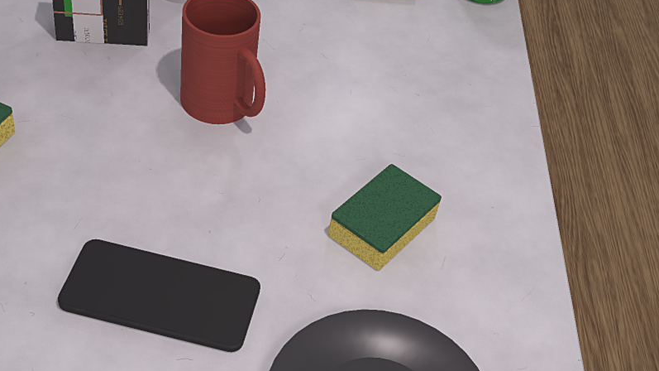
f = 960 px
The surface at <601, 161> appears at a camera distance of 2158 mm.
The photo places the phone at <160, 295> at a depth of 761 mm.
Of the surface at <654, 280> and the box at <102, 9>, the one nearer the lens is the box at <102, 9>.
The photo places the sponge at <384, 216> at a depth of 821 mm.
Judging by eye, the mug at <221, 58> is 857 mm from the camera.
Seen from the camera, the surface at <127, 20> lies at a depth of 955 mm.
